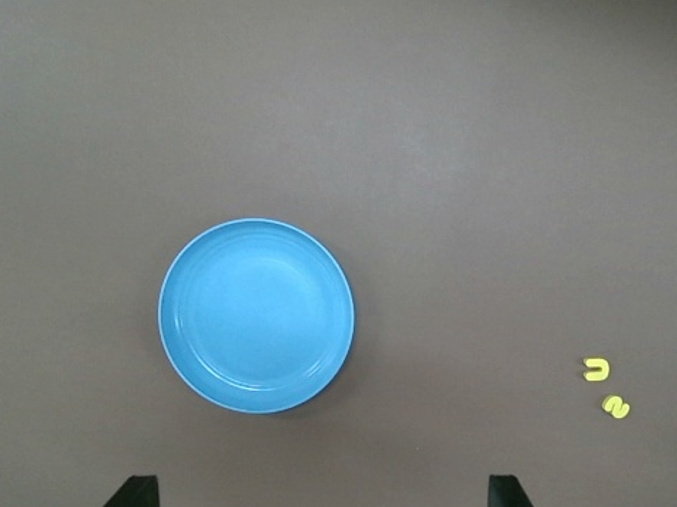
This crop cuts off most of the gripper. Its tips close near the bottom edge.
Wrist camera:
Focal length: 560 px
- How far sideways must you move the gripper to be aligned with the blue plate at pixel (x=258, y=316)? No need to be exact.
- Left by 97 millimetres.
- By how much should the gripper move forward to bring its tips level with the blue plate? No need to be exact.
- 416 millimetres.
